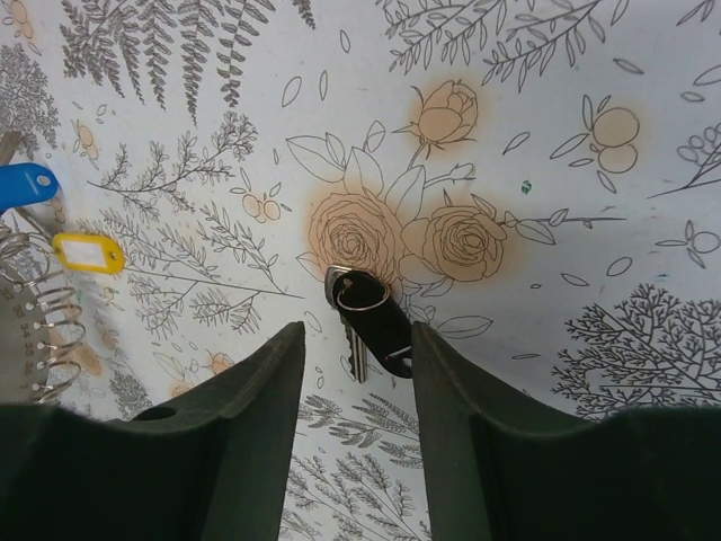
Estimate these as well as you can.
Is the blue tag at (26,183) located at the right of the gripper, in this picture? Yes or no?
no
For the next grasp on the yellow tag at (81,253), shift left or shift right?
Left!
Check the distance from my fingertips to the bare silver key at (358,352).
It's 0.035 metres.
